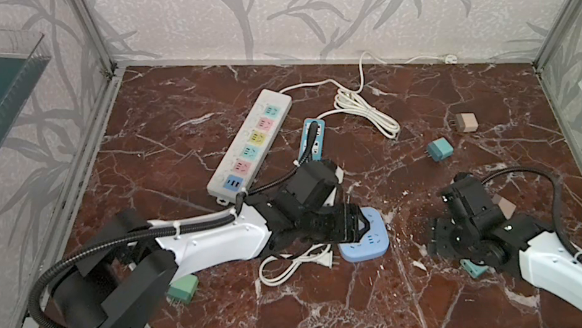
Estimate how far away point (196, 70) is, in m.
1.241
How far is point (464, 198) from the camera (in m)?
0.688
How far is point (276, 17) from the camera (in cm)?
118.4
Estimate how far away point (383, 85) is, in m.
1.205
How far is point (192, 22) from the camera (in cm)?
119.0
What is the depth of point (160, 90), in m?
1.202
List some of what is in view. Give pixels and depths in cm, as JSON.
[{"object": "teal adapter", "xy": [439, 149], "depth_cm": 104.2}, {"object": "pink adapter", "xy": [466, 121], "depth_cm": 109.0}, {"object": "white bundled strip cable", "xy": [349, 101], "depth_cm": 112.3}]
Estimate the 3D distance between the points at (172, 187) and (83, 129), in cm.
34.1
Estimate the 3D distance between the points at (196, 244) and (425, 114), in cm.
76.9
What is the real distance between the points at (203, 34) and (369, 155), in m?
0.548
